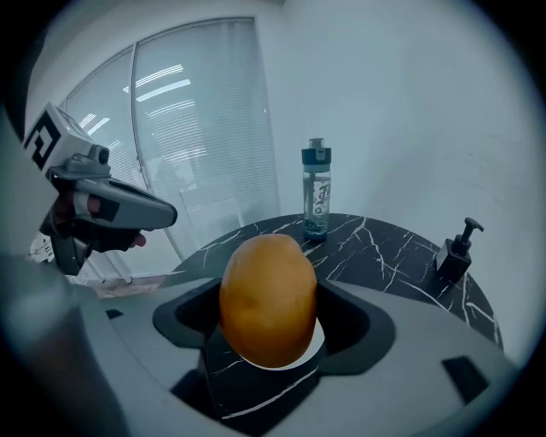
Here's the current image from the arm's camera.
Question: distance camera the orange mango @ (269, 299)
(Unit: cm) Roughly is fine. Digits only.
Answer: 7

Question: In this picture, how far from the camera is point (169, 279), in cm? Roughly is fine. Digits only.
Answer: 27

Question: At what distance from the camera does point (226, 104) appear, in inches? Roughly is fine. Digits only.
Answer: 31

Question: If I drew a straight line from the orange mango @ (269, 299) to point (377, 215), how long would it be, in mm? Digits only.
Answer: 654

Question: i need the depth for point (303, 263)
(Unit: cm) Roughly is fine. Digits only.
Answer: 10

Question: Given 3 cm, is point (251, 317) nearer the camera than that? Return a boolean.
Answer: false

